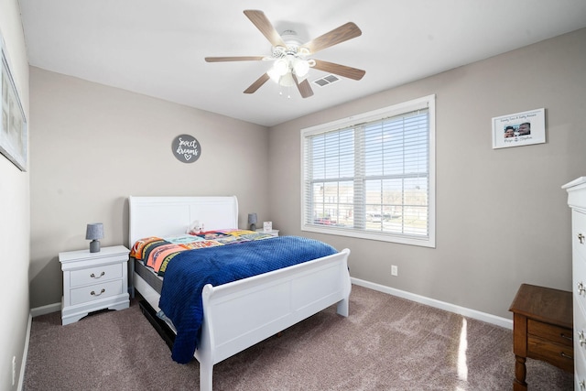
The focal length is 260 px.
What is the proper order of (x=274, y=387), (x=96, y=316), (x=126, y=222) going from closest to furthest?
(x=274, y=387)
(x=96, y=316)
(x=126, y=222)

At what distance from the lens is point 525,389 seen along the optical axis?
1573 millimetres

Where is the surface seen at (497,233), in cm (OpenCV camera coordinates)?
(196, 36, 250)

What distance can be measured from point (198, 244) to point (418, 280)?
8.37 ft

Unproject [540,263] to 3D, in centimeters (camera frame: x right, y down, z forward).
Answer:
(216, 59, 228)

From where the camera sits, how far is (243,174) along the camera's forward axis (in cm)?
462

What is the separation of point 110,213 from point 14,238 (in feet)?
5.51

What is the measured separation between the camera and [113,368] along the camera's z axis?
1.89 meters

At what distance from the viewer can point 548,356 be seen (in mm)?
1522

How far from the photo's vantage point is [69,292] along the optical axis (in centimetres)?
252

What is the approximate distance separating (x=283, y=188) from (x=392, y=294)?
8.06ft

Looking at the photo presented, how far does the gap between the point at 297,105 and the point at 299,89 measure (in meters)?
1.40

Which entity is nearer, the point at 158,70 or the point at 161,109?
the point at 158,70

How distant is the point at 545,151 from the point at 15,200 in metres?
4.00

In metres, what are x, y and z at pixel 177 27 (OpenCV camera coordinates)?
(-0.94, -1.36, 2.11)

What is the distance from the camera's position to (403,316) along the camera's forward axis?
2.71 meters

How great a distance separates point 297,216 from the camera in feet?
14.7

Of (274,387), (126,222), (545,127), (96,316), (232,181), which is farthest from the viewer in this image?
(232,181)

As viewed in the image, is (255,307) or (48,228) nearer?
(255,307)

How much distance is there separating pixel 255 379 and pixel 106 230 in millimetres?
2589

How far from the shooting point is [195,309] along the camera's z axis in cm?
164

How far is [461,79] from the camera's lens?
270cm

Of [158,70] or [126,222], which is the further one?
[126,222]
